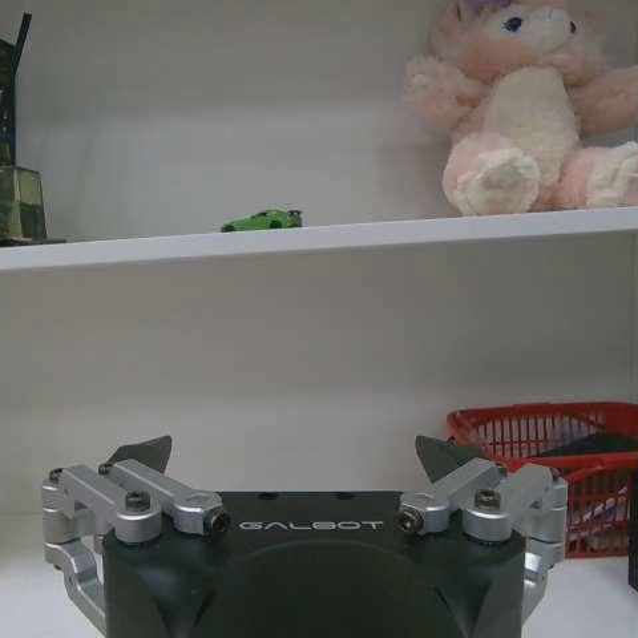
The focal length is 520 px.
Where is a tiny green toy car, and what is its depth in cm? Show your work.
Location: (270, 218)
Endpoints: (230, 222), (300, 218)
Apparent size = √((300 - 230)² + (222 - 218)²) = 70 px
True size ≈ 7.0 cm
Distance from the camera = focal length × true size / apparent size = 520 × 7.0 / 70 = 52.0 cm
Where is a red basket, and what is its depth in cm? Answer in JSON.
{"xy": [515, 432], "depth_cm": 67.0}
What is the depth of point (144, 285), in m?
0.67
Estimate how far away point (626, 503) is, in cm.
51.4
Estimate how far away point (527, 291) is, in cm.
66.1
